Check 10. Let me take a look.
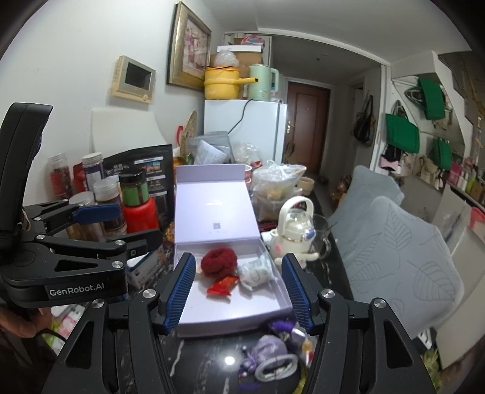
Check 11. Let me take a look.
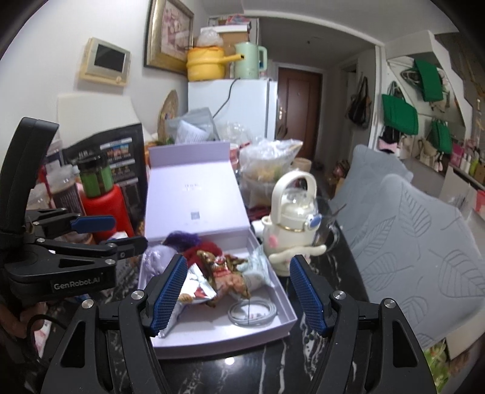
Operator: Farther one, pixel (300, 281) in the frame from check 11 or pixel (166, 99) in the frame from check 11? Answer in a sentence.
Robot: The farther one is pixel (166, 99) in the frame from check 11.
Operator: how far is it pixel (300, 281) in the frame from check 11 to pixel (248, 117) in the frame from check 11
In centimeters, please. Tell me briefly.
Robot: Best guess: 100.5 cm.
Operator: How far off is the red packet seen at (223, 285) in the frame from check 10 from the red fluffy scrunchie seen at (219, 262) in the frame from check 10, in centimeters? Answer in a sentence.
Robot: My estimate is 5.0 cm.
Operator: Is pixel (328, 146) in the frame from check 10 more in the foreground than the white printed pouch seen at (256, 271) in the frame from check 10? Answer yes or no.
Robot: No
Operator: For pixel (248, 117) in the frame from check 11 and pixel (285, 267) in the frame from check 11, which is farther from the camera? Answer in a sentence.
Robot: Pixel (248, 117) in the frame from check 11 is the more distant one.
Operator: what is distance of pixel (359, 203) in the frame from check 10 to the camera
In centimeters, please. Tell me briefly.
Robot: Somewhere near 80.3 cm.
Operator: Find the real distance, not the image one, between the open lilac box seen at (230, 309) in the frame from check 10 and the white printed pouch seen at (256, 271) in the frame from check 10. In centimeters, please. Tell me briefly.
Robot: Close to 9.8 cm.
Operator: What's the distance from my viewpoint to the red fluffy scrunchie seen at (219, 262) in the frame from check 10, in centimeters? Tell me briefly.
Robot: About 37.9 cm.
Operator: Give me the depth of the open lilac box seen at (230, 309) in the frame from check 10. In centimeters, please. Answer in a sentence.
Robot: I'd say 34.6 cm.
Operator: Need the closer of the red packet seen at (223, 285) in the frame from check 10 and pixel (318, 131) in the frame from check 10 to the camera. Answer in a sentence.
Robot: I'd say the red packet seen at (223, 285) in the frame from check 10.
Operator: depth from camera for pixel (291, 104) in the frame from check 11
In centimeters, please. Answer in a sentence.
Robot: Pixel (291, 104) in the frame from check 11 sits about 327.0 cm away.
